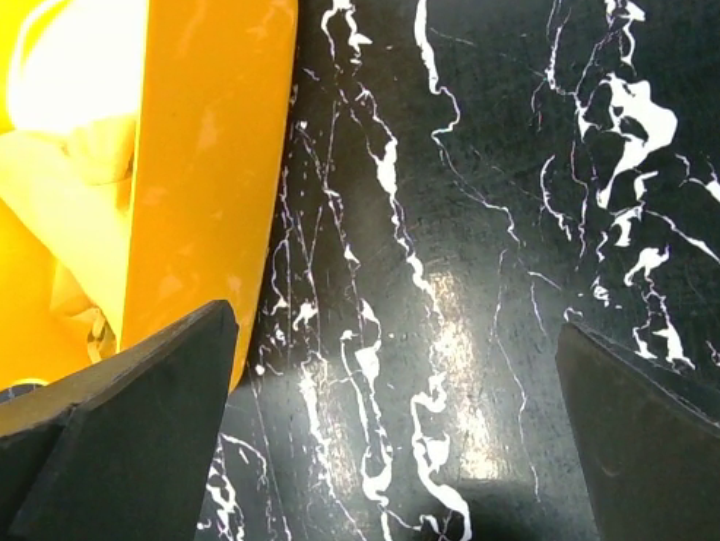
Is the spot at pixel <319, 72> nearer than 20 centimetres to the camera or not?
nope

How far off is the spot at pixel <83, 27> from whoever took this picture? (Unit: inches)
12.2 inches

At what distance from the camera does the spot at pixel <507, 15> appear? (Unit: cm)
26.3 centimetres

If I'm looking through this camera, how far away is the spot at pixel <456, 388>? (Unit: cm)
30.6 centimetres

